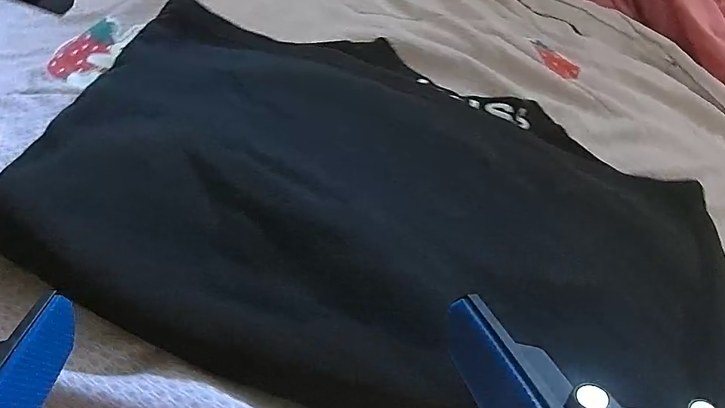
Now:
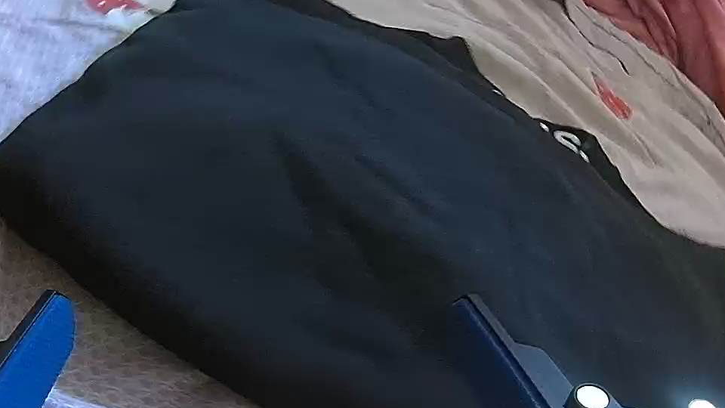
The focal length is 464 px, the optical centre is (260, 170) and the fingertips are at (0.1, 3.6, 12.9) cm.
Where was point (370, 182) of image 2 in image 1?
[272, 178]
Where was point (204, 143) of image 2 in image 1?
[135, 168]
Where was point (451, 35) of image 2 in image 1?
[374, 37]
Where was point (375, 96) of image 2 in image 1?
[281, 107]
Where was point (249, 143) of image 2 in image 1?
[170, 162]
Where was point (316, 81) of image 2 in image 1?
[228, 104]
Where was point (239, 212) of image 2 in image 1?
[164, 216]
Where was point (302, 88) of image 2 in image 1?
[215, 112]
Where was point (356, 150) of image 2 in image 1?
[260, 155]
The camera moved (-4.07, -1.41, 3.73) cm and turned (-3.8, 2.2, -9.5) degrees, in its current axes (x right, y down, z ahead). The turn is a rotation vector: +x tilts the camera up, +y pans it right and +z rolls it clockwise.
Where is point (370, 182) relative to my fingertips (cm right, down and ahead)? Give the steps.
In image 1: (272, 178)
Lens distortion: small
With the camera's turn undone = (272, 178) rotated by (3.8, -2.2, 9.5) degrees = (255, 148)
Shift in x = 255 − 370 = -115 px
Pixels from centre = 255 − 260 = -5 px
Depth = (focal length × move right − pixels from centre × move ahead) ÷ shift = (464 × (-4.07) − (-5) × 3.73) ÷ (-115) = (-1888.48 − (-18.65)) ÷ (-115) = -1869.83 ÷ (-115) = 16.3 cm
Right of the camera = (x − centre x) × depth ÷ focal length = (370 − 260) × 16.3 ÷ 464 = 3.9 cm
Down from the camera = (y − centre y) × depth ÷ focal length = (182 − 170) × 16.3 ÷ 464 = 0.4 cm
From the fingertips = (right, down, depth) − fingertips = (3.9, 0.4, 16.3) − (0.1, 3.6, 12.9) = (3.8, -3.2, 3.4) cm
Would closing now pinch that exact spot? no
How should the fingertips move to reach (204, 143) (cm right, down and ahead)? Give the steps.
In image 1: (135, 168)
Lens distortion: small
With the camera's turn undone = (135, 168) rotated by (3.8, -2.2, 9.5) degrees = (120, 115)
Shift in x = 120 − 204 = -84 px
Pixels from centre = 120 − 260 = -140 px
Depth = (focal length × move right − pixels from centre × move ahead) ÷ shift = (464 × (-4.07) − (-140) × 3.73) ÷ (-84) = (-1888.48 − (-522.2)) ÷ (-84) = -1366.28 ÷ (-84) = 16.3 cm
Right of the camera = (x − centre x) × depth ÷ focal length = (204 − 260) × 16.3 ÷ 464 = -2.0 cm
Down from the camera = (y − centre y) × depth ÷ focal length = (143 − 170) × 16.3 ÷ 464 = -0.9 cm
From the fingertips = (right, down, depth) − fingertips = (-2.0, -0.9, 16.3) − (0.1, 3.6, 12.9) = (-2.1, -4.5, 3.4) cm
Would closing now pinch that exact spot? no
